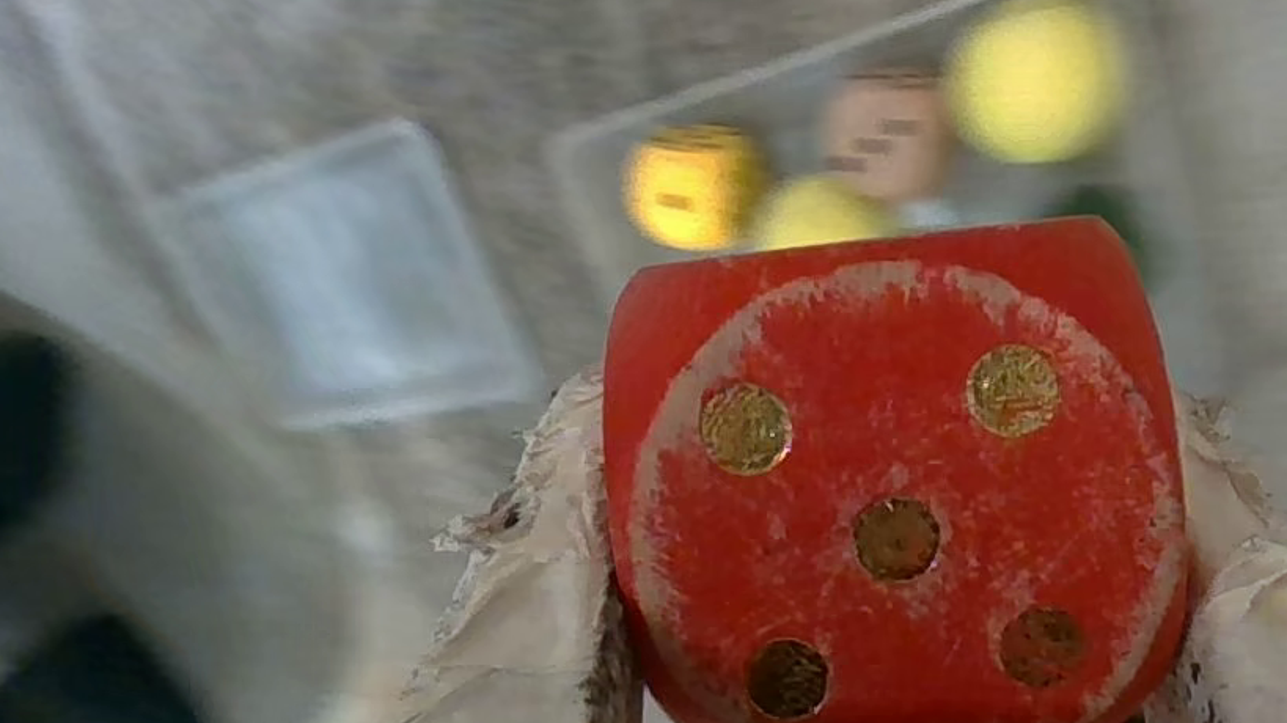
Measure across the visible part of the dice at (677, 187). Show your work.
True span ≈ 7.1 cm
Edges: (626, 187), (762, 187)
Apparent span = 762 − 626 = 136 px
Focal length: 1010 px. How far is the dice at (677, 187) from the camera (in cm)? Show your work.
Depth = focal length × true span ÷ apparent span = 1010 × 7.1 ÷ 136 = 52.7 cm
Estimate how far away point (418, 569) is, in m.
0.801
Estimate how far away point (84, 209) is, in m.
0.794
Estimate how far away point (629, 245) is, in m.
0.588
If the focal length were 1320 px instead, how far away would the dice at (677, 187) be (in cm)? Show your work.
Depth = focal length × true span ÷ apparent span = 1320 × 7.1 ÷ 136 = 68.9 cm
